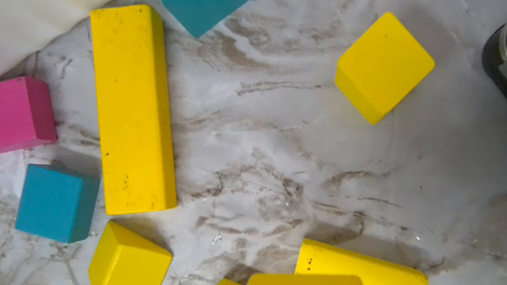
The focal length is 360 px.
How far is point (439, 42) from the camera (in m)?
0.177
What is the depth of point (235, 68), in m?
0.181
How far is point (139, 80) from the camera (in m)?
0.169
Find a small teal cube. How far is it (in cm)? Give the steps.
Location: (59, 192)
Edges: (50, 238), (64, 169)
Size in pixels = √((64 - 50)² + (238 - 169)²) = 70 px
True size ≈ 3.2 cm
Distance from the camera = focal length · true size / size in pixels = 360 · 3.2 / 70 = 16.5 cm
